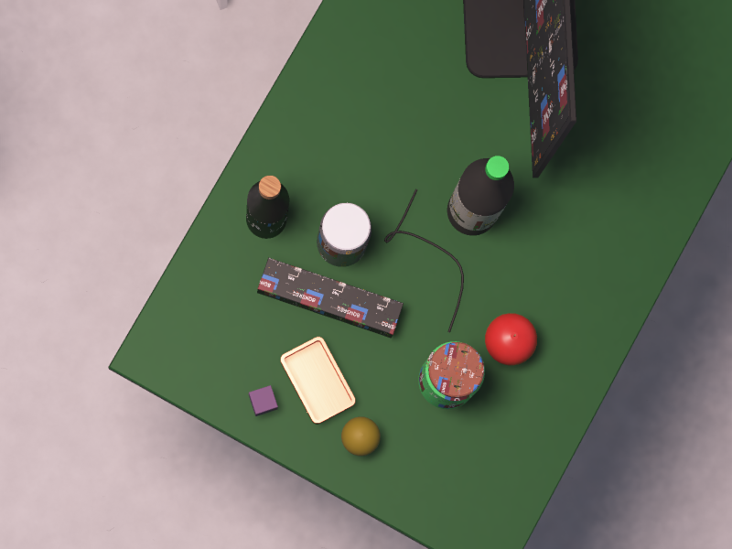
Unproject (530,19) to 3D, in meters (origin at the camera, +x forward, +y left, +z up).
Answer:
(3.122, -0.238, 0.370)

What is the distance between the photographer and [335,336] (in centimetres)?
315.9

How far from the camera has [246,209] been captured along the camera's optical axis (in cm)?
311.6

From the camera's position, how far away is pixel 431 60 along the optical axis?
3.240m

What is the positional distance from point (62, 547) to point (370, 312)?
91.3cm

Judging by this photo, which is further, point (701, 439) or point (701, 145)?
point (701, 439)

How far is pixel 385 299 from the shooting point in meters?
3.134

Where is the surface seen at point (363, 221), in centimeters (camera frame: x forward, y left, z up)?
(305.8, 0.3, 7.5)

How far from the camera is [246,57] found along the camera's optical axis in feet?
12.827

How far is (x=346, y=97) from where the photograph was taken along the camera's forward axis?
10.569ft

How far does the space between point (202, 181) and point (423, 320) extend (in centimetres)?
82.4

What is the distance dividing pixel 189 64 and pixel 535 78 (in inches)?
39.27

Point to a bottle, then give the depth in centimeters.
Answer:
(267,208), 301.2 centimeters

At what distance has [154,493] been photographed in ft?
12.356

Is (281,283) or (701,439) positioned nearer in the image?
(281,283)

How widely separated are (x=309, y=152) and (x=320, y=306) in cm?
24.1

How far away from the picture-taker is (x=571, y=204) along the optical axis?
10.553 feet

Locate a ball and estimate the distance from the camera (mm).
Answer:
(360,435), 3080 mm
